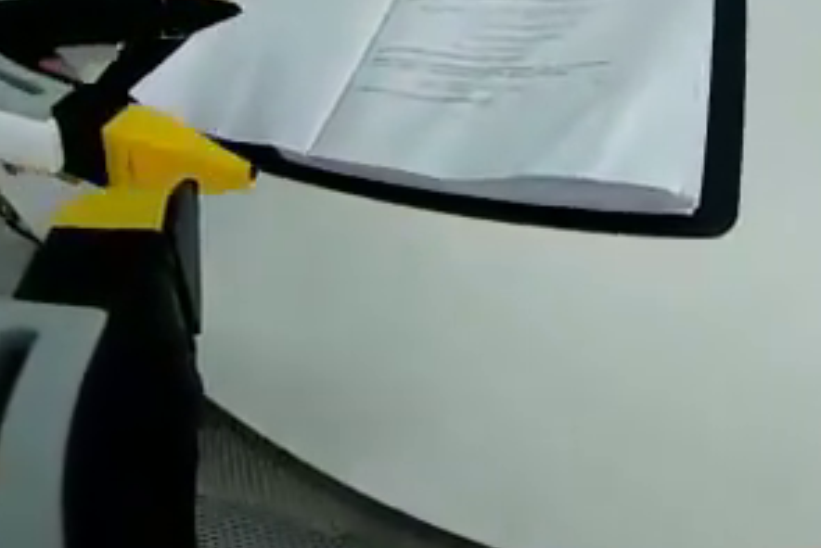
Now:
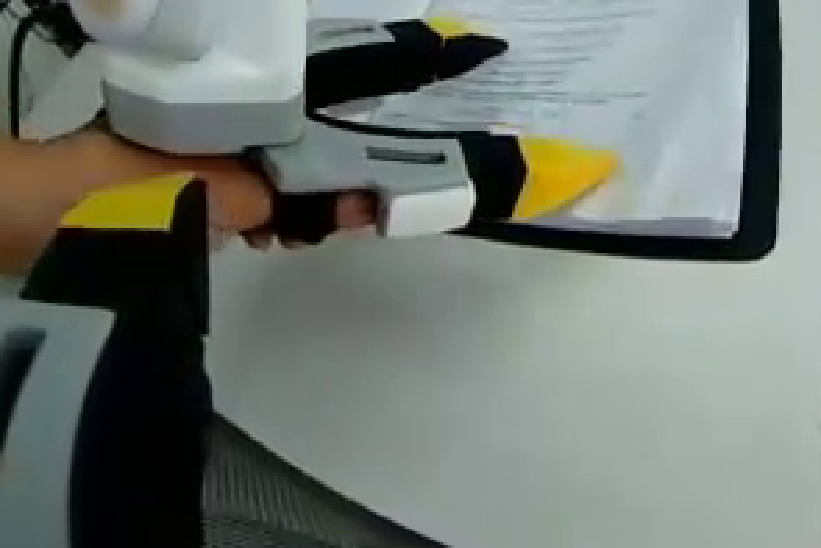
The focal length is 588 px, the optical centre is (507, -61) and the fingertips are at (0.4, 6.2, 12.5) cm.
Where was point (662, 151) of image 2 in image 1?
[625, 128]
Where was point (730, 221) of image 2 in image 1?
[691, 197]
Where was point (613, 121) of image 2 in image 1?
[577, 97]
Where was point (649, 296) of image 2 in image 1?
[614, 271]
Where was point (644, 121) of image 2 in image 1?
[607, 97]
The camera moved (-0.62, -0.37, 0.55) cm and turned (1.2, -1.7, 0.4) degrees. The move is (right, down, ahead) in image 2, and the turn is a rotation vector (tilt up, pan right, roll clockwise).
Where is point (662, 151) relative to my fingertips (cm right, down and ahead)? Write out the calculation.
Same point in image 1: (625, 128)
Lens distortion: too large to triangulate
Depth by eye ≈ 21.8 cm
Right of the camera ≈ 6.2 cm
Down from the camera ≈ 8.4 cm
From the fingertips = (right, down, depth) − fingertips = (6.2, 8.4, 21.8) − (0.4, 6.2, 12.5) = (5.8, 2.2, 9.3) cm
Would closing now pinch that exact spot? no
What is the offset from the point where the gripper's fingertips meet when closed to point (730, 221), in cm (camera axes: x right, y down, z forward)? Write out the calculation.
Same point in image 1: (691, 197)
Lens distortion: too large to triangulate
Depth by eye ≈ 18.7 cm
Right of the camera ≈ 8.2 cm
Down from the camera ≈ 10.3 cm
From the fingertips = (right, down, depth) − fingertips = (8.2, 10.3, 18.7) − (0.4, 6.2, 12.5) = (7.8, 4.1, 6.2) cm
Would closing now pinch that exact spot? no
